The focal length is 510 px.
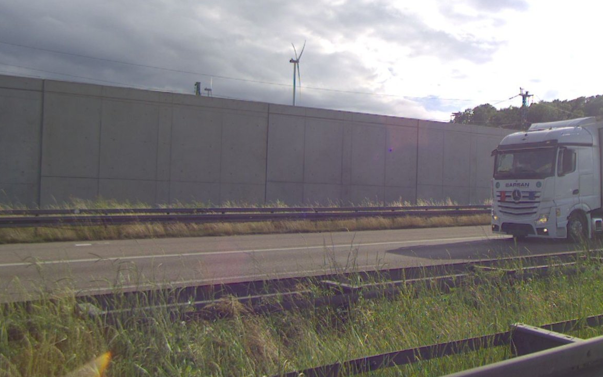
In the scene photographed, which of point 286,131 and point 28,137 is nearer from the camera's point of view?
point 28,137

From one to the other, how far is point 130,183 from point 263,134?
269 inches

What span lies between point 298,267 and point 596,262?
547 cm

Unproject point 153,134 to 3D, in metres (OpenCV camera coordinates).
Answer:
(-6.71, -2.37, 23.84)

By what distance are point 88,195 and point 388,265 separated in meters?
16.6

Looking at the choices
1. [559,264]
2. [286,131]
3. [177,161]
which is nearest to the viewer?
[559,264]

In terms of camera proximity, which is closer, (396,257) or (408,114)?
(396,257)

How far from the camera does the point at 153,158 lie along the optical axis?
23826 millimetres

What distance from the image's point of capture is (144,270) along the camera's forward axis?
380 inches

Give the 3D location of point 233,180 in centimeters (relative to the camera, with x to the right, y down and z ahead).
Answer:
(-330, -37, 2562)

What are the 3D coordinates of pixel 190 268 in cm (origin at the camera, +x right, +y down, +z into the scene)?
(-203, 143, 964)

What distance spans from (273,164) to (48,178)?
10116 mm

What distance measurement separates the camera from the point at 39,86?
21.7 m

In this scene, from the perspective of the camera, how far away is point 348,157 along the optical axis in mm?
28739

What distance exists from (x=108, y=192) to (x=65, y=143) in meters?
2.57

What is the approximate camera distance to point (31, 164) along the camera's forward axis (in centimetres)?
2164

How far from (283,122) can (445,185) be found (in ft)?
39.2

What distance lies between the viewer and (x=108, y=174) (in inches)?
905

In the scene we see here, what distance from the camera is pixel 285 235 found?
55.6 ft

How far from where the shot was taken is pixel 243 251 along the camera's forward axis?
12.3 meters

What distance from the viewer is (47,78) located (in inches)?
858

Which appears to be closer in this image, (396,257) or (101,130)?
(396,257)

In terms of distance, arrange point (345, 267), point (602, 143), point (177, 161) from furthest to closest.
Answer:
1. point (177, 161)
2. point (602, 143)
3. point (345, 267)
